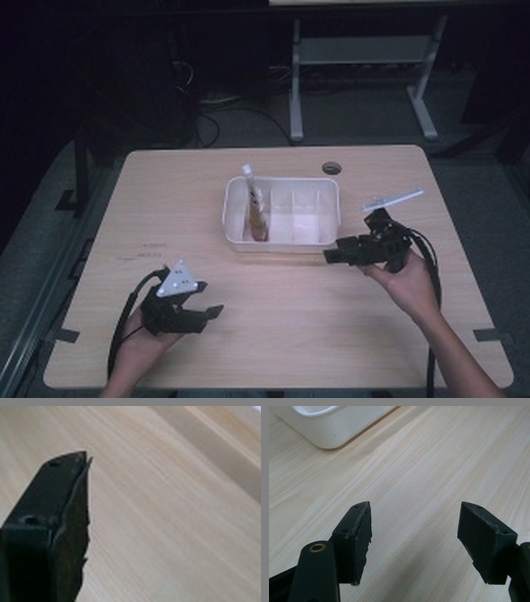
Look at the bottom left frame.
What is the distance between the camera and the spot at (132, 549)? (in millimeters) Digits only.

228

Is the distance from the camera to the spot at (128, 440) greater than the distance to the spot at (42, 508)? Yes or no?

yes

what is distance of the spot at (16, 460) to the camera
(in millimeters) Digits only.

289

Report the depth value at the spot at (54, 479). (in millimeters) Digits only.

88

